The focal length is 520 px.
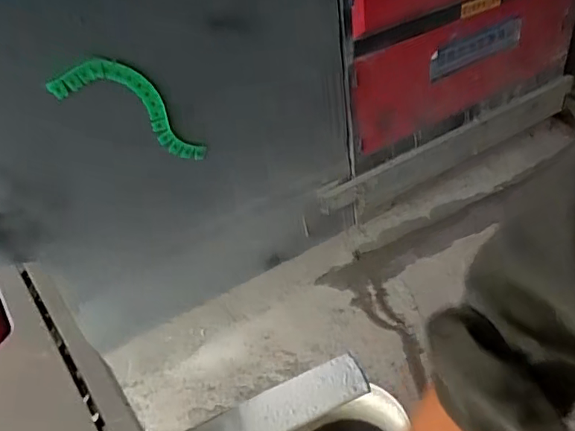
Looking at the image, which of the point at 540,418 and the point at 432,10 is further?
the point at 432,10

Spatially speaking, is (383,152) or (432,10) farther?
(383,152)

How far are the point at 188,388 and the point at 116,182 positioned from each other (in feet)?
2.142

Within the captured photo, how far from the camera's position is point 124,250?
5.480 feet

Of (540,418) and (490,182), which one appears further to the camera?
(490,182)

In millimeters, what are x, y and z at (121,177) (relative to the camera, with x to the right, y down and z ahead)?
(-463, -104, 1514)

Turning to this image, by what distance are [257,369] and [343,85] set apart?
91.7cm

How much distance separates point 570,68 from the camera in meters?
2.036

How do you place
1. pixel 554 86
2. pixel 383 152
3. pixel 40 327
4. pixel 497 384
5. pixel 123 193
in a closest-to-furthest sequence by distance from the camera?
pixel 497 384
pixel 40 327
pixel 123 193
pixel 383 152
pixel 554 86

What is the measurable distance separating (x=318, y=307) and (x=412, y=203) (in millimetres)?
546

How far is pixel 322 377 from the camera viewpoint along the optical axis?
436 millimetres

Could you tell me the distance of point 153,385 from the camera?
1.624 m

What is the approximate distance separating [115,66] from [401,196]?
1.085 m

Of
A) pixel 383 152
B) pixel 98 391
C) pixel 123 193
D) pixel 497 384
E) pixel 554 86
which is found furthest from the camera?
pixel 554 86

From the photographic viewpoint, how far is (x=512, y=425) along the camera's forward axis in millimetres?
295

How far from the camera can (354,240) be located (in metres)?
1.909

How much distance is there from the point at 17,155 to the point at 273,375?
923 millimetres

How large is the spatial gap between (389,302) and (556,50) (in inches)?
45.63

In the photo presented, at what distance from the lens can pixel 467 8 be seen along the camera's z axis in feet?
5.325

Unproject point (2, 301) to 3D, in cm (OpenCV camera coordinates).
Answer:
(-30.0, 9.2, 57.4)

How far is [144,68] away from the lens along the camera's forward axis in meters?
1.358

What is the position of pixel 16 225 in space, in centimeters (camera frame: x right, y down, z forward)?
(-68.5, 2.9, 138.4)

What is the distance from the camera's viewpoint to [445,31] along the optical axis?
1.629 meters
